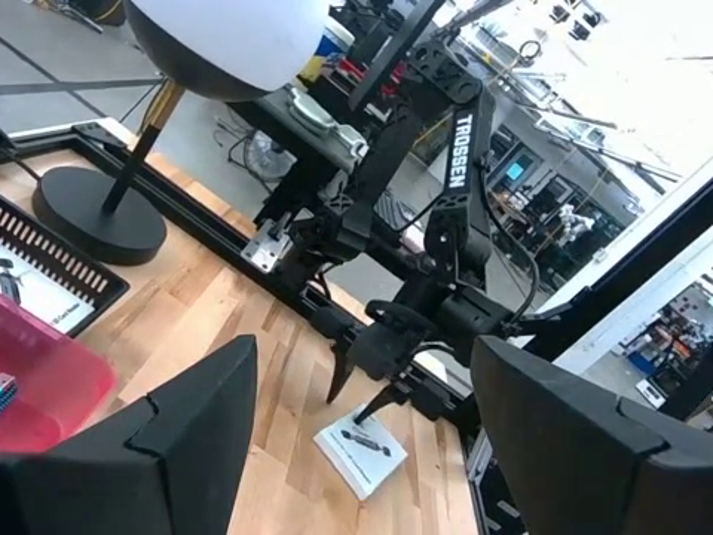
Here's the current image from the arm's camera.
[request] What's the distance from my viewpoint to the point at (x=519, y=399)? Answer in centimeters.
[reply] 8.7 centimeters.
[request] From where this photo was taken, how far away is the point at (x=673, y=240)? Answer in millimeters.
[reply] 700 millimeters.
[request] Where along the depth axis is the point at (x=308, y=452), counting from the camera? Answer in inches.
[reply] 23.7 inches.
